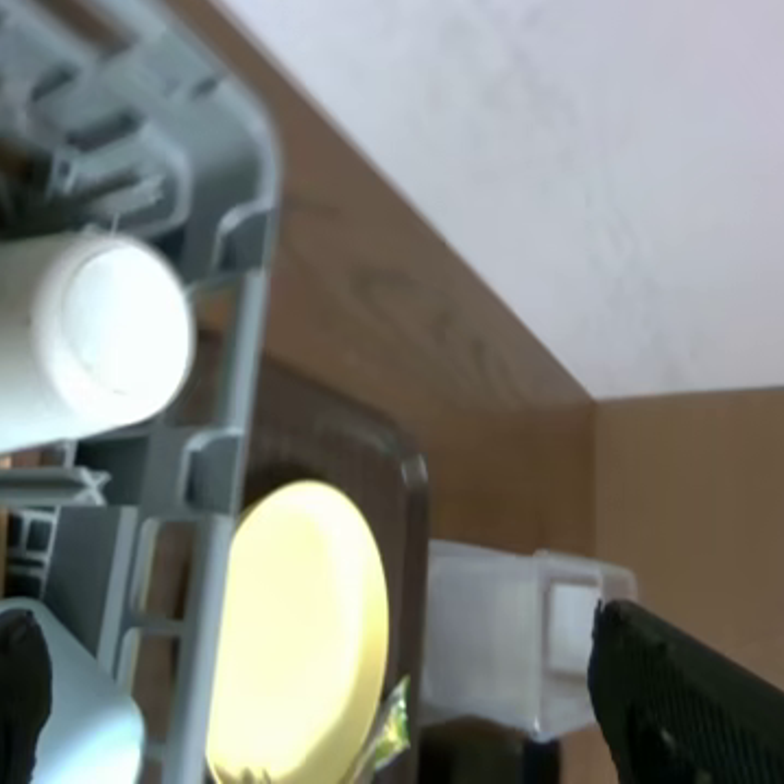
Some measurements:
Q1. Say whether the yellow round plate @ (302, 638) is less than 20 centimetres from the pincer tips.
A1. No.

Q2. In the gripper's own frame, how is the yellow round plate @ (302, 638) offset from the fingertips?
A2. Left 0.5 centimetres, down 25.6 centimetres, forward 25.4 centimetres.

